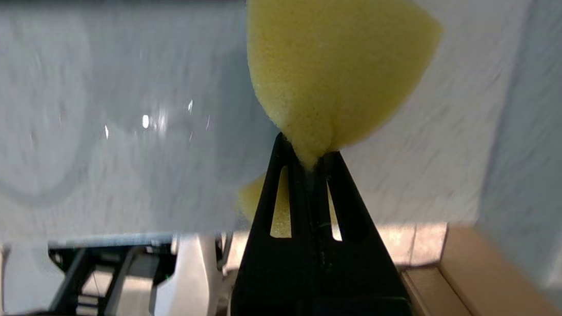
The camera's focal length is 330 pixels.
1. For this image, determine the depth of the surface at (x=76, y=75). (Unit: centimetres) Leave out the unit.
11.6
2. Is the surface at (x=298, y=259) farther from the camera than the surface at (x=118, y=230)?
No.
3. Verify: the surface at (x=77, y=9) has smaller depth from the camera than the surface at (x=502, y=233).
Yes.
